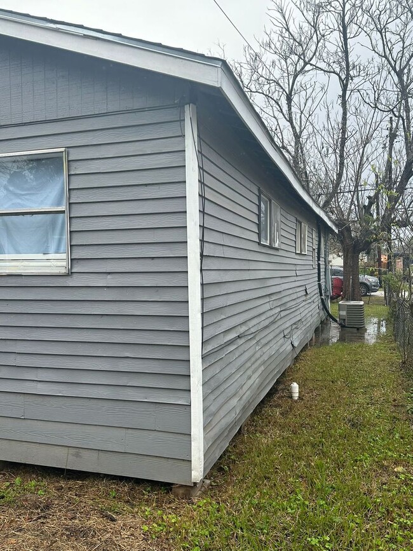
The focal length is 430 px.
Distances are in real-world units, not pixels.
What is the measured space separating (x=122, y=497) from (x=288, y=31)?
65.0ft

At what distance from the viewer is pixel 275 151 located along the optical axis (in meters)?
4.93

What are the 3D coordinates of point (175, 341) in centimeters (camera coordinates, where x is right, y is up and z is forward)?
(-24, -51, 327)

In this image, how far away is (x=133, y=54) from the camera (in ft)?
10.1

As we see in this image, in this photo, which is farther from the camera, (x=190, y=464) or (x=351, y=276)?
(x=351, y=276)

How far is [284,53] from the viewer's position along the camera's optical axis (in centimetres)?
1895

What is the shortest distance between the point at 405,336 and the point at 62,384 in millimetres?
5951

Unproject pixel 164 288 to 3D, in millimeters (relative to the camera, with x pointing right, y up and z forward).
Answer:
(-324, -99, 3314)

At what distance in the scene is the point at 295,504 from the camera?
3.06 m

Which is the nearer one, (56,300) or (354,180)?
(56,300)

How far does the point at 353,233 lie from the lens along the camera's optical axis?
17.7 m

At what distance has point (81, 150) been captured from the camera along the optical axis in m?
3.50

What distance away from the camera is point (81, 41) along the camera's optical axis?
319cm

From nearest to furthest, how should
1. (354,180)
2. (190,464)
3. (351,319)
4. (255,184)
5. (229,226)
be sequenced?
(190,464), (229,226), (255,184), (351,319), (354,180)

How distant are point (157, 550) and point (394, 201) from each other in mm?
14527

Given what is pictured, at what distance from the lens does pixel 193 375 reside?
321 cm

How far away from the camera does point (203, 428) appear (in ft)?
10.9

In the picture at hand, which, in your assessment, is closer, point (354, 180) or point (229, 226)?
point (229, 226)

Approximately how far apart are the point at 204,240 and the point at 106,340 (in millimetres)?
1135

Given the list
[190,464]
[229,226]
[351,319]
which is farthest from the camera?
[351,319]

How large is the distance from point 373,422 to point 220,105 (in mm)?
3709

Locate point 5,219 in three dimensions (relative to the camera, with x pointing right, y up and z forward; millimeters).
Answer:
(-1793, 498, 3795)

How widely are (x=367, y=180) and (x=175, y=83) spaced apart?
15.4 meters
